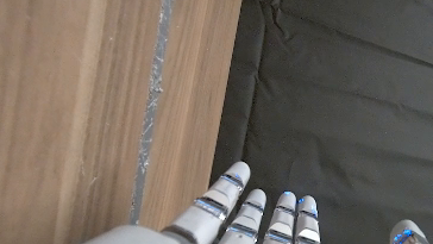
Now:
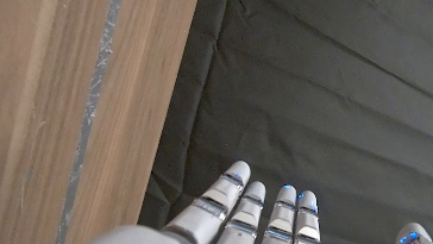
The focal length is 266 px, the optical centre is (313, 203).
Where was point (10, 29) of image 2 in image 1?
[49, 68]
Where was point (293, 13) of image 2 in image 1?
[333, 27]
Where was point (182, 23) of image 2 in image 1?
[224, 57]
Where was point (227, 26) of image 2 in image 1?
[268, 53]
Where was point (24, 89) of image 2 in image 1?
[71, 142]
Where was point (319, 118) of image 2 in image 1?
[372, 132]
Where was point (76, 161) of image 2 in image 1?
[132, 217]
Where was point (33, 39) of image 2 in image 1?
[78, 80]
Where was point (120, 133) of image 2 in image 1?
[174, 179]
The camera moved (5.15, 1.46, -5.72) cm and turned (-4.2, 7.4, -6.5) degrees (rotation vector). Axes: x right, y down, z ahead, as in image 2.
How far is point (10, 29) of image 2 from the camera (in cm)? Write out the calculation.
Same point in image 1: (49, 68)
Lens distortion: small, but non-square pixels can throw off triangulation
Estimated depth ≈ 16.4 cm
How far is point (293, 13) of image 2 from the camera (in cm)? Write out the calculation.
Same point in image 1: (333, 27)
Lens distortion: small, but non-square pixels can throw off triangulation
Estimated depth ≈ 53.1 cm
